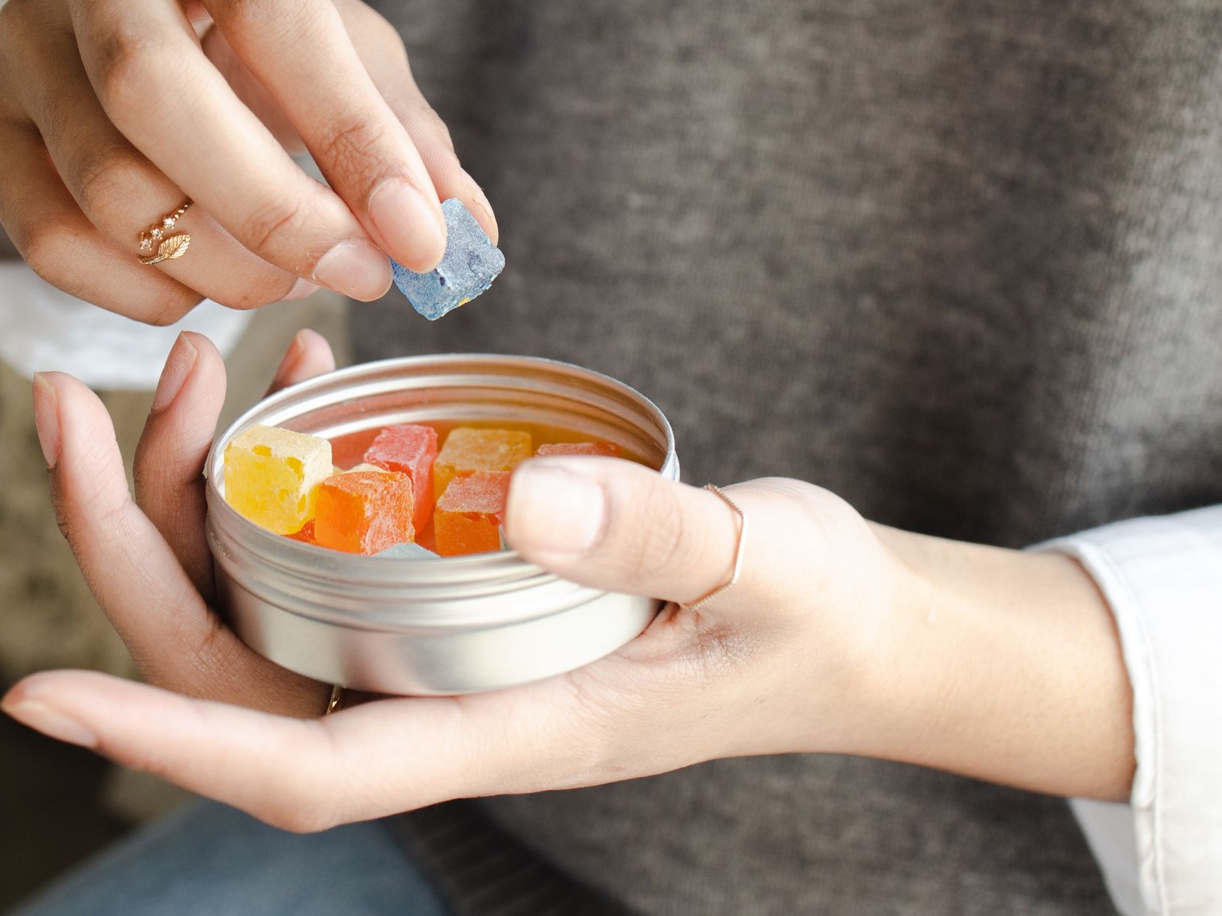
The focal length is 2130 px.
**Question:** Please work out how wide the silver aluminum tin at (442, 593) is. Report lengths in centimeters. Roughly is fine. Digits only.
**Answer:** 8

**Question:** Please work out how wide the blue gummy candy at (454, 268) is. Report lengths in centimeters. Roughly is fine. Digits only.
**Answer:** 2

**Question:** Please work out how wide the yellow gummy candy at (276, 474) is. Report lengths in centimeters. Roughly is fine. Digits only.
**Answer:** 2

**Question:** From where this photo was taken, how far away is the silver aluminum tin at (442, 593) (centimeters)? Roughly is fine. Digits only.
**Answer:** 33

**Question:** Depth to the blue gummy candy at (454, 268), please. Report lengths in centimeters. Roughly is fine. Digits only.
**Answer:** 37

